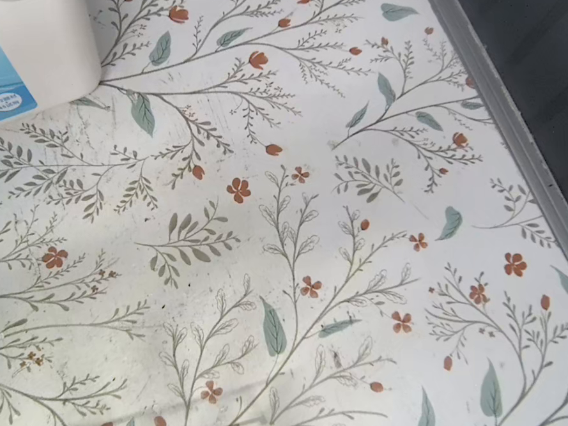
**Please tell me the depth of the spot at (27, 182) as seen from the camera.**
10.9in.

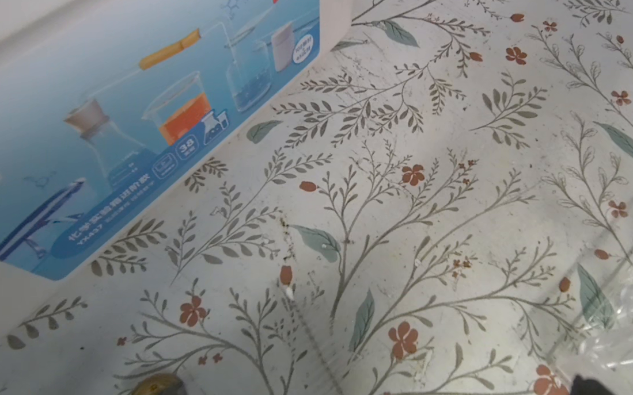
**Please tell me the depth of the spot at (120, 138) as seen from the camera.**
6.9in.

